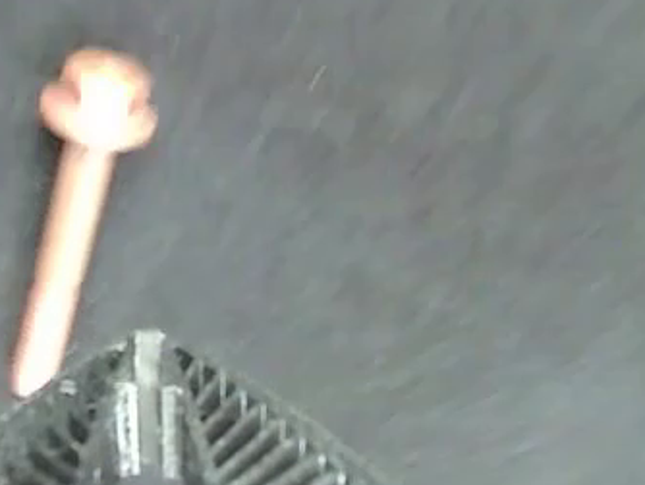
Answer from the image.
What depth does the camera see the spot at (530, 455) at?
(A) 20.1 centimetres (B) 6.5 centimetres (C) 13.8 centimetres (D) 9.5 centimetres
(A)

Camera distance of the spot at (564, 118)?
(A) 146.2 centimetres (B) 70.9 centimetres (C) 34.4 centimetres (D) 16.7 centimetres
(D)

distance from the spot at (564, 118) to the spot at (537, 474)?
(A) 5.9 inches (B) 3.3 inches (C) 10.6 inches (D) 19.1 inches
(B)

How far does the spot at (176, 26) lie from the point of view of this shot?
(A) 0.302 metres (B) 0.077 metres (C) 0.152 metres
(C)

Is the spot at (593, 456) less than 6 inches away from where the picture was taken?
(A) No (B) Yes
(A)

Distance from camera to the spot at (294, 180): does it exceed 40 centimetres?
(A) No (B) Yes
(A)

